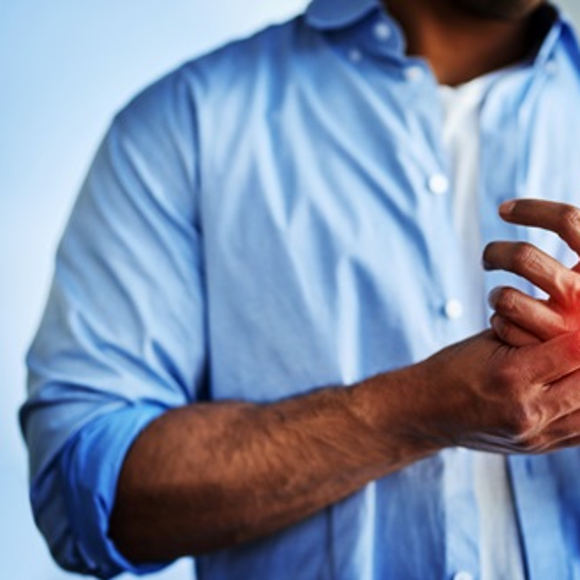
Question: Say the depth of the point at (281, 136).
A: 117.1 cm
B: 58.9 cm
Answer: A

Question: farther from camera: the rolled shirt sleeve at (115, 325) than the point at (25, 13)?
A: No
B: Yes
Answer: A

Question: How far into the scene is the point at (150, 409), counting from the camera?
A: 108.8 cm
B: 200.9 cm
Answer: A

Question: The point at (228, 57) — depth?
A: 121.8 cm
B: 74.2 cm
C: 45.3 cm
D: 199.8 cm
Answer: A

